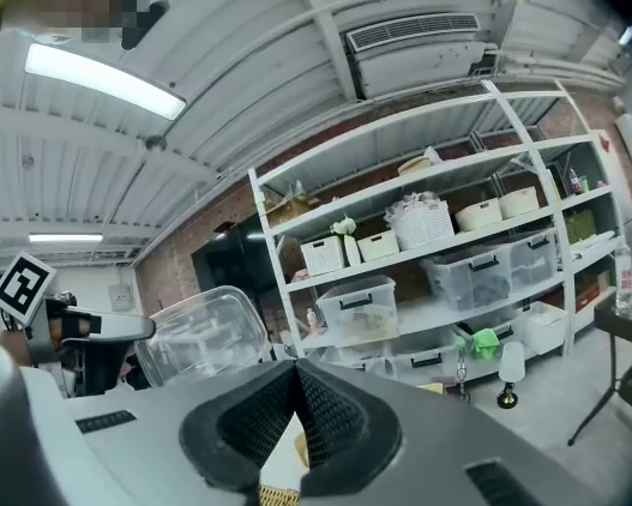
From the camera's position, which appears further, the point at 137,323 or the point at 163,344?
the point at 163,344

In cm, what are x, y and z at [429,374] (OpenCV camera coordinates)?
(69.8, 69.7, 85.4)

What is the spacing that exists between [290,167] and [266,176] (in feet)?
0.660

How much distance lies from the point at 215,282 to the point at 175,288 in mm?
1738

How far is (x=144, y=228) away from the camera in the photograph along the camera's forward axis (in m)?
2.685

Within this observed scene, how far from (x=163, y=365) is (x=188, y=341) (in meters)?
0.047

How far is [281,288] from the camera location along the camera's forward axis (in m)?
1.243

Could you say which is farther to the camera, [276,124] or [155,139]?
[276,124]

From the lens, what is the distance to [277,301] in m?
1.963

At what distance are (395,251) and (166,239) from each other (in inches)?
145.06

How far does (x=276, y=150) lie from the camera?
1952 mm

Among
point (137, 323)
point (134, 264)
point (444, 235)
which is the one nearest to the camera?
point (137, 323)

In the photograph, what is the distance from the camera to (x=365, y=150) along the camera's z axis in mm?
1345

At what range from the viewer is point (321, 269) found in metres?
1.180

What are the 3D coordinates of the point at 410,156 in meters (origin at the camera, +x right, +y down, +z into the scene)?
(0.893, -0.909, 1.538)

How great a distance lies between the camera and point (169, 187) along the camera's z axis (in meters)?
2.197

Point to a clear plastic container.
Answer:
(205, 332)

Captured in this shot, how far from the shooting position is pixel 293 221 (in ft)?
3.984
